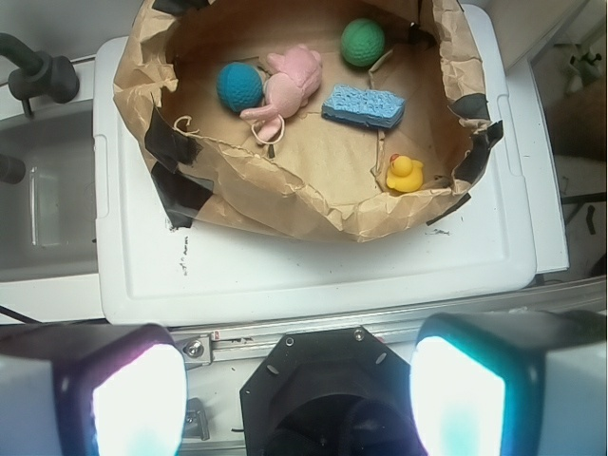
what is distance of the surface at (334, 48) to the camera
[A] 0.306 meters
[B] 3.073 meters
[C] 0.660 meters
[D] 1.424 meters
A
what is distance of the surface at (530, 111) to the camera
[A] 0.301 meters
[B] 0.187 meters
A
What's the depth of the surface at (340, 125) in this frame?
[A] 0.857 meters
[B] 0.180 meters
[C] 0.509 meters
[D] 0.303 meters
D
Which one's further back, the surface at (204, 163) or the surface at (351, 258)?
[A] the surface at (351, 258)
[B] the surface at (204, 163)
A
